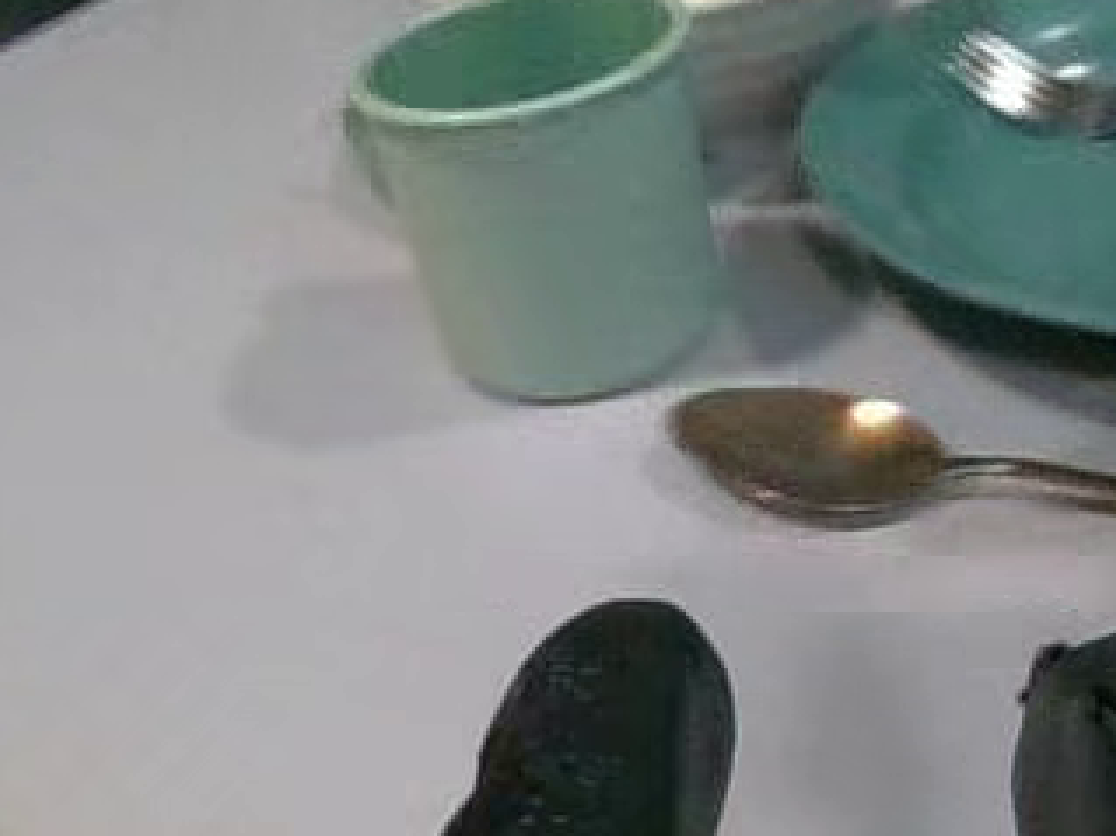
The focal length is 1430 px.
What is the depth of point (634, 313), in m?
0.346
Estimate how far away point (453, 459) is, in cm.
34.8
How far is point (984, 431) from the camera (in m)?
0.326
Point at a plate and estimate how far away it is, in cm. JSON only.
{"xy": [1033, 225], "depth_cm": 38.1}
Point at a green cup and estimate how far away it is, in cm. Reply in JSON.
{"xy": [519, 127], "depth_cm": 30.6}
